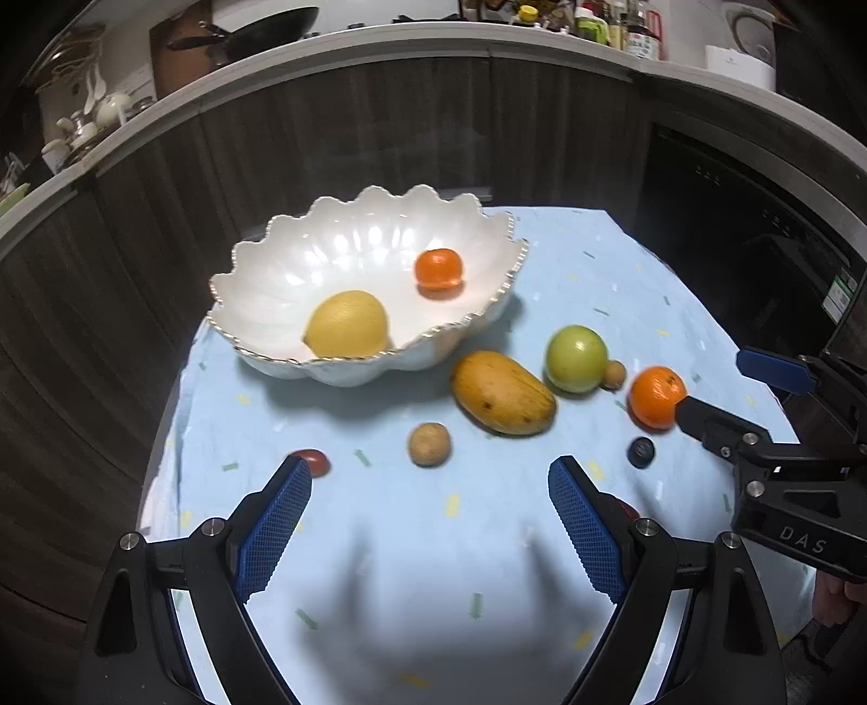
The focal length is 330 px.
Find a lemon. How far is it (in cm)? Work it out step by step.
Location: (350, 324)
Endpoints: (308, 323), (387, 323)
Apparent span = 387 − 308 = 79 px
Real span ≈ 5.6 cm
Depth = focal length × real span / apparent span = 330 × 5.6 / 79 = 23.4 cm
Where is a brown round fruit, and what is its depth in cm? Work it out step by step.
Location: (428, 444)
Endpoints: (408, 444), (451, 444)
Apparent span = 451 − 408 = 43 px
Real span ≈ 2.6 cm
Depth = focal length × real span / apparent span = 330 × 2.6 / 43 = 20.0 cm
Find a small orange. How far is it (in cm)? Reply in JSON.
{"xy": [657, 390], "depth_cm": 18.9}
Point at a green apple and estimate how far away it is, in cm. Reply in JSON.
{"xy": [576, 356], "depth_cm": 20.9}
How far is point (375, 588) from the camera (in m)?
0.154
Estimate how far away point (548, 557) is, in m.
0.158
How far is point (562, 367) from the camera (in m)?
0.214
